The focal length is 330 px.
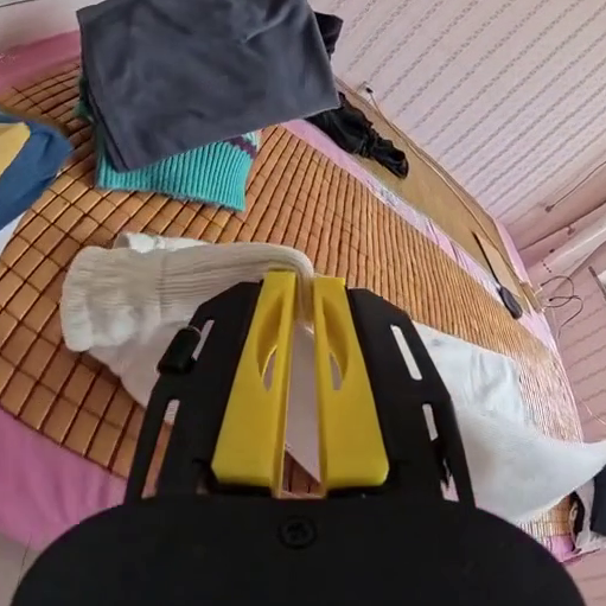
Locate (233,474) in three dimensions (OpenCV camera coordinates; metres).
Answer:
(-0.014, 0.036, 0.064)

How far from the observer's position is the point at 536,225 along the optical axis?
2223 millimetres

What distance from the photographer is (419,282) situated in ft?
2.83

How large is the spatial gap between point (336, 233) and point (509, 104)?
1797 mm

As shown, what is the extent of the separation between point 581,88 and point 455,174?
1.07 meters

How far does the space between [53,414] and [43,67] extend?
0.63 m

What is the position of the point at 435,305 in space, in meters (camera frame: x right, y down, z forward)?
(0.355, 0.011, 0.852)

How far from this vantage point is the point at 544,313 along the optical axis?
1.83m

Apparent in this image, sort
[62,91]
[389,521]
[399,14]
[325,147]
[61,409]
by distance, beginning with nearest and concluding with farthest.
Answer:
1. [389,521]
2. [61,409]
3. [62,91]
4. [325,147]
5. [399,14]

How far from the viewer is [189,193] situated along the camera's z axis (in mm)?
457

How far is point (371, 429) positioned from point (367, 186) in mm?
990

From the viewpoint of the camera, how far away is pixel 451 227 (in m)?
1.34

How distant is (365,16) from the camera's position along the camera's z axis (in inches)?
53.02

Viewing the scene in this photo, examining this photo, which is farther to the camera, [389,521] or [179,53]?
[179,53]

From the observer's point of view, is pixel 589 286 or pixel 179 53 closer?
pixel 179 53

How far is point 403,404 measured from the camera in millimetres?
77

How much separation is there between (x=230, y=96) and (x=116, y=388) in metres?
0.39

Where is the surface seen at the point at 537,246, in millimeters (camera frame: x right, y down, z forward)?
(1912, -423, 2284)

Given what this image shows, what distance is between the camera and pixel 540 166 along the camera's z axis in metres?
1.84

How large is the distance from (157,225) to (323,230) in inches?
14.15

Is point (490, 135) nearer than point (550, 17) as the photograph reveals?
No

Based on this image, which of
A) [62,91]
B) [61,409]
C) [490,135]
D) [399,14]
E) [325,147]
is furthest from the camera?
[490,135]

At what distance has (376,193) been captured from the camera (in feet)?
3.29
